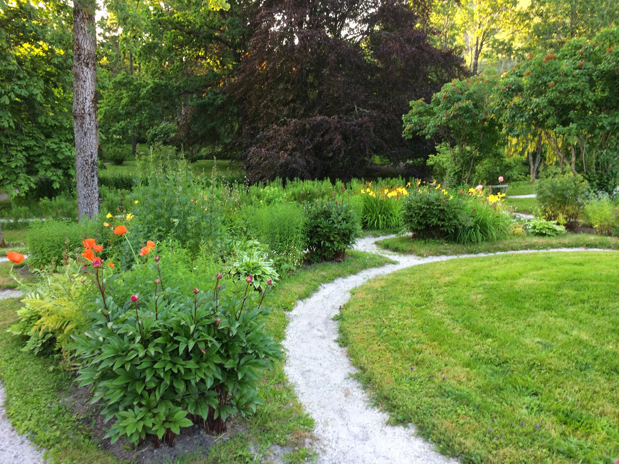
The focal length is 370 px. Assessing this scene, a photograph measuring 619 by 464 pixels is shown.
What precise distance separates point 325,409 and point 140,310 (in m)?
1.57

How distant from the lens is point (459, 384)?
116 inches

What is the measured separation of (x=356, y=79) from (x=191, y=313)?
1342 cm

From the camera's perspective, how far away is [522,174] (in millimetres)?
19500

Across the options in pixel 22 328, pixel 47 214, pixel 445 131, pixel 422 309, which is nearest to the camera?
pixel 22 328

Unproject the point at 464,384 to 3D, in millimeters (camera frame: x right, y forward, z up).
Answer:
(1245, 2943, -1224)

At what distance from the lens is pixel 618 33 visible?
8.47 metres

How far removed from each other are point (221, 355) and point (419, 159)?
1440 centimetres

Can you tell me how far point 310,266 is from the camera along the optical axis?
251 inches

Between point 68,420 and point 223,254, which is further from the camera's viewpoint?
point 223,254

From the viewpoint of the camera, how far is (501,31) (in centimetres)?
2388

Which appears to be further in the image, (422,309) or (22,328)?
(422,309)

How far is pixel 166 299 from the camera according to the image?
92.6 inches

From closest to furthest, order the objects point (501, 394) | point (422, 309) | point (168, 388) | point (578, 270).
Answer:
point (168, 388) < point (501, 394) < point (422, 309) < point (578, 270)

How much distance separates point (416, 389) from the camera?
2922 millimetres

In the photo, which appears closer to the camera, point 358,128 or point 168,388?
point 168,388

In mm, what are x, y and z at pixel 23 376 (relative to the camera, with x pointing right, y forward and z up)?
(-2313, 2965, -1167)

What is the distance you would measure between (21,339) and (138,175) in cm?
216

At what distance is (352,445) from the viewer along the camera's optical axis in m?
2.45

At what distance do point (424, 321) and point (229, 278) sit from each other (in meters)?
2.25

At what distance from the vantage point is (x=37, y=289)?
3.52m

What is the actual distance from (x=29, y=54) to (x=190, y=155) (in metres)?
7.94

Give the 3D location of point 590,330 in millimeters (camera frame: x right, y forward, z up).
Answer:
(2806, 3656, -987)
